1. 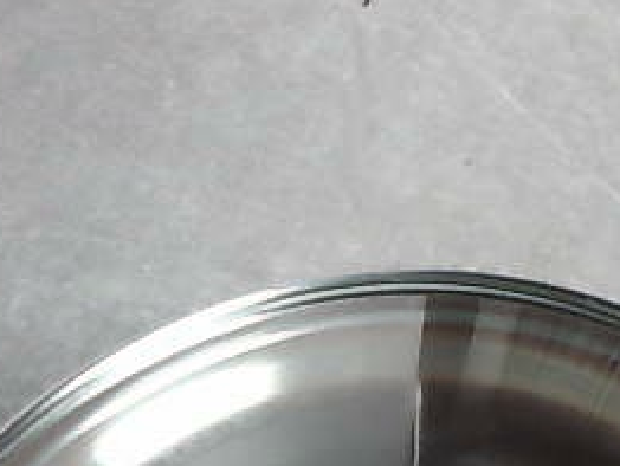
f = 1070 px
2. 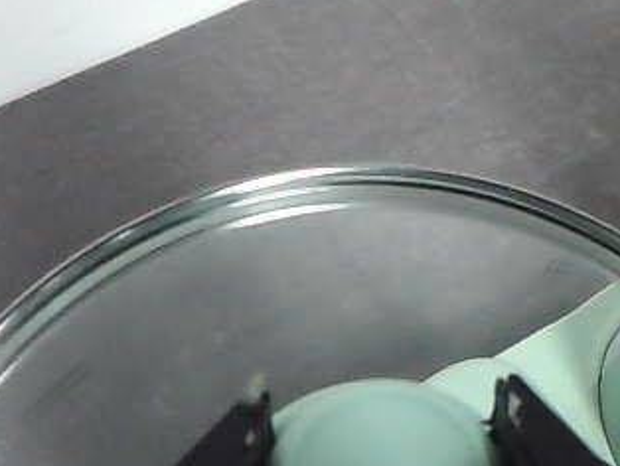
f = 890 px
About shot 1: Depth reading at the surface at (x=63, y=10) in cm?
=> approximately 44.2 cm
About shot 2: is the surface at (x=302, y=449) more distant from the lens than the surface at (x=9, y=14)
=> no
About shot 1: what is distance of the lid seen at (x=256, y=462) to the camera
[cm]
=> approximately 17.4 cm
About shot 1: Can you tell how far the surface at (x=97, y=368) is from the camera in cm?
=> approximately 16.7 cm
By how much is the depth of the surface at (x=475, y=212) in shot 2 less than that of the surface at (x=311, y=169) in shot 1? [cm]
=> 21.1 cm
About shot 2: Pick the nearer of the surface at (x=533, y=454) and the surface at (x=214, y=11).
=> the surface at (x=533, y=454)
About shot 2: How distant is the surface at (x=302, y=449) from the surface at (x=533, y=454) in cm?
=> approximately 2.7 cm
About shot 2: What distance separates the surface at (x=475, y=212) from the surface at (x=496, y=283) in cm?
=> approximately 28.0 cm
